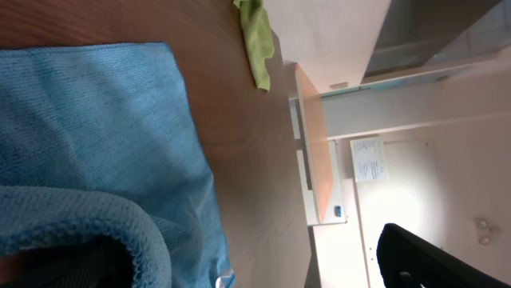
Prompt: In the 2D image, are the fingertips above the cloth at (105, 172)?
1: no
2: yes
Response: 1

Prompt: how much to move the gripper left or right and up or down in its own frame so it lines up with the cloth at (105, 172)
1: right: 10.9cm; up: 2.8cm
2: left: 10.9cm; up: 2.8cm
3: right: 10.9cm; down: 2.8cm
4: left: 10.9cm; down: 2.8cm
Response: 4

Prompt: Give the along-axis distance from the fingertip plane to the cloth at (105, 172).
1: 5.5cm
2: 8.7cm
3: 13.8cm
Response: 2

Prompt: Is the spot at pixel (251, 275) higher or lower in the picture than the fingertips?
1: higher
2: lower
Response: 2

